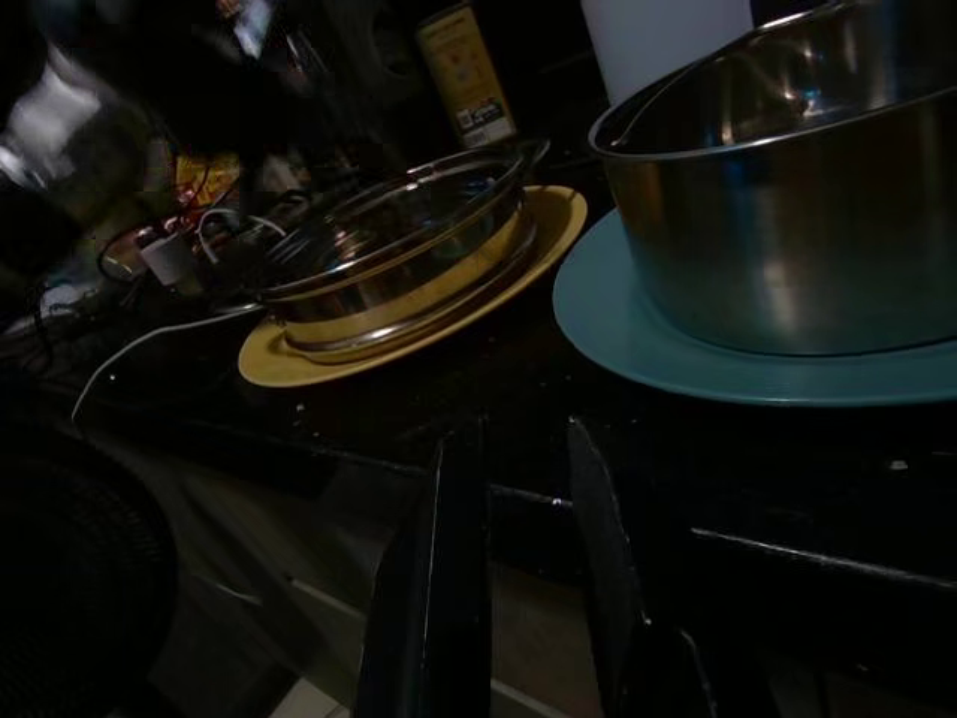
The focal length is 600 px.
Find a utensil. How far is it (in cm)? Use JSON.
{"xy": [404, 258], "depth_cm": 27.0}
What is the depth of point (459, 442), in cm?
9.2
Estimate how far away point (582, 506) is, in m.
0.085
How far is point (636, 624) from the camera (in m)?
0.064
